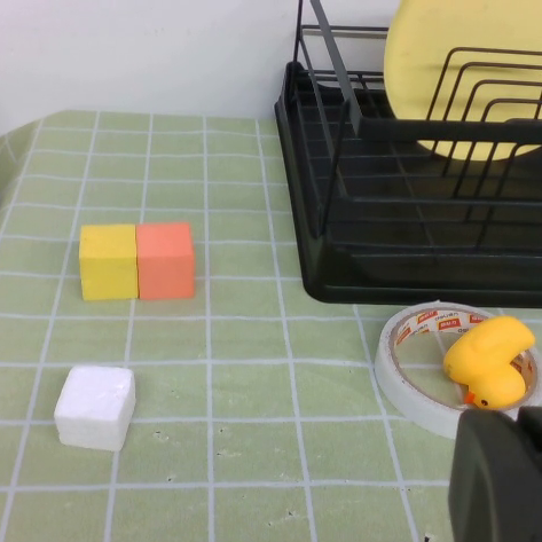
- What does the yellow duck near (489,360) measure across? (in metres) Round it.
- 0.05 metres
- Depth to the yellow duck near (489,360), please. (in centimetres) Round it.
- 40 centimetres
